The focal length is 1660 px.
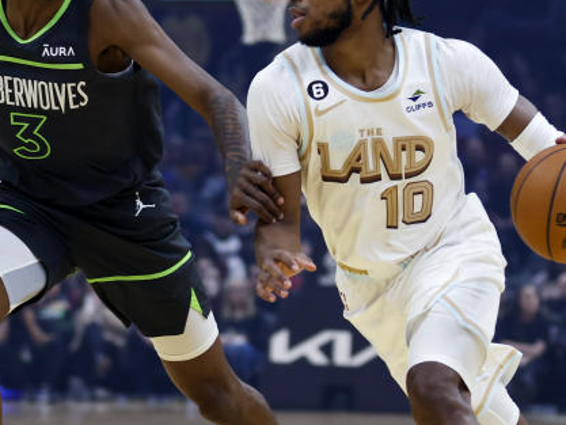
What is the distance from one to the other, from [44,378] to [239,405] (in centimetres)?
969

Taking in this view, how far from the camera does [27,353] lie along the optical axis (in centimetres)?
1440

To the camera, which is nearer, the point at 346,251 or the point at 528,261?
the point at 346,251

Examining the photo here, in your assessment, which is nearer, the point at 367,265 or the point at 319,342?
the point at 367,265

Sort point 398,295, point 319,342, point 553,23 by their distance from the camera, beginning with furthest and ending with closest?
point 553,23
point 319,342
point 398,295

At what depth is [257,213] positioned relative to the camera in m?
4.20

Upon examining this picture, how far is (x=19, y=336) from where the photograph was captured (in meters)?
14.4

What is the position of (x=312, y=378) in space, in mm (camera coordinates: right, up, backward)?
(243, -1345, -13473)

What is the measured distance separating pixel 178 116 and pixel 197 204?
2.13 meters

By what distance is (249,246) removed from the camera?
1577cm

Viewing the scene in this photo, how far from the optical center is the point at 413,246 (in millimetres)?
4486

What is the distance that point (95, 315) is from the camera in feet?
46.6

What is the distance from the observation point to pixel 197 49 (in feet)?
56.1

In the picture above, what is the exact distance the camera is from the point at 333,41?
448 centimetres

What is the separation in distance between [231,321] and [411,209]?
9.70 m

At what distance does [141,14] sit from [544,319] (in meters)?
9.37

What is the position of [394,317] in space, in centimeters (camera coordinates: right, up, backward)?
(30, -28, -452)

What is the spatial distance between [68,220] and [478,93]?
1.21m

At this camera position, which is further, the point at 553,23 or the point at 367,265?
the point at 553,23

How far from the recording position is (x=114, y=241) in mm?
4741

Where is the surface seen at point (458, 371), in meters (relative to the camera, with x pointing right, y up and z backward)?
(0.44, -0.40, -4.18)

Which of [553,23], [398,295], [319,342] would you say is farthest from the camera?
[553,23]

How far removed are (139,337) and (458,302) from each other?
9760 mm
